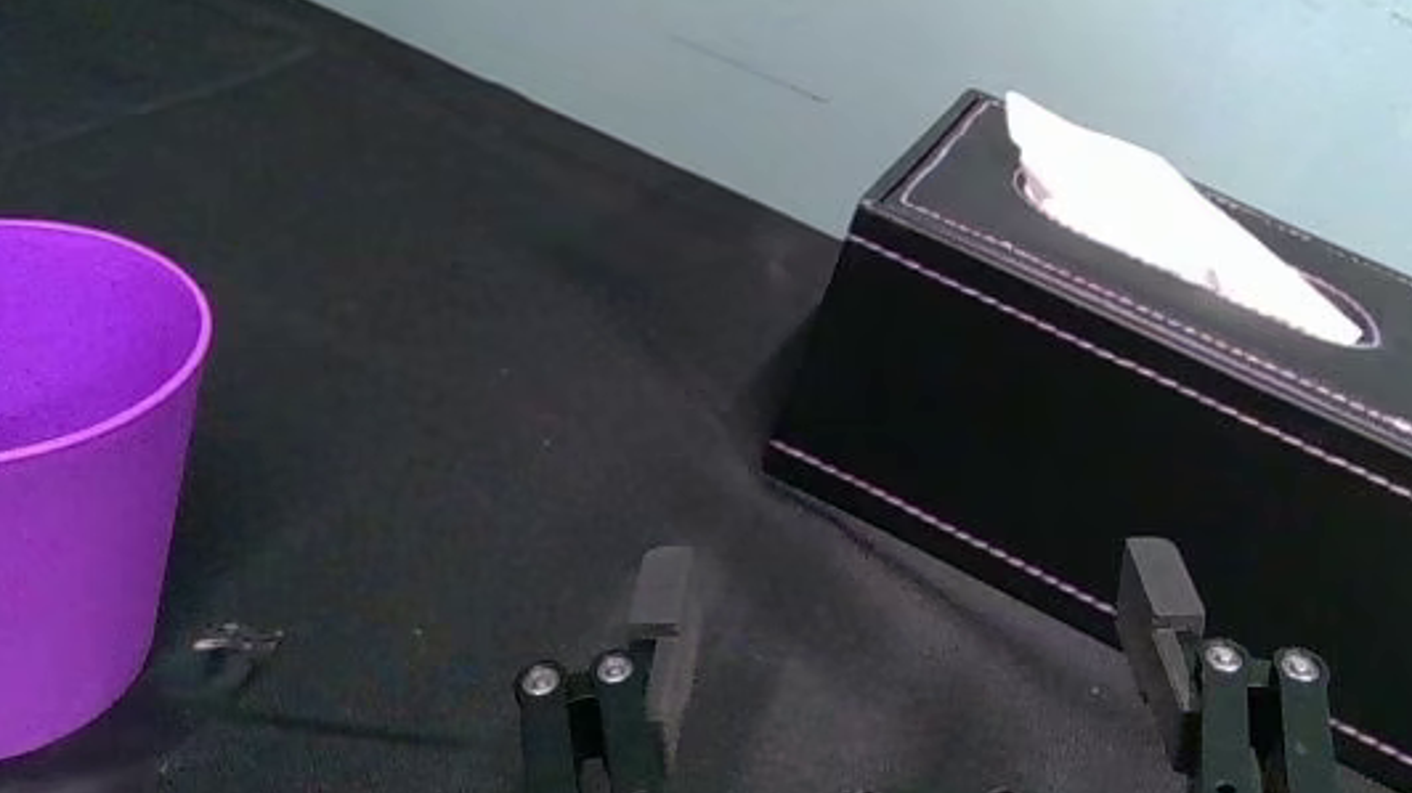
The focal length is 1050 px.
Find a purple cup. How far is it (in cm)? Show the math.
Pixel: (99, 327)
Opposite edges: (98, 232), (98, 714)
Size in pixels = 714 − 232 = 482 px
Real size ≈ 9.1 cm
Distance from the camera = focal length × real size / size in pixels = 1050 × 9.1 / 482 = 19.8 cm
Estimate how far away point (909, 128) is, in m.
0.696
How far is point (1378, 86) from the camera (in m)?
0.591
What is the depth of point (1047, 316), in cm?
26.4
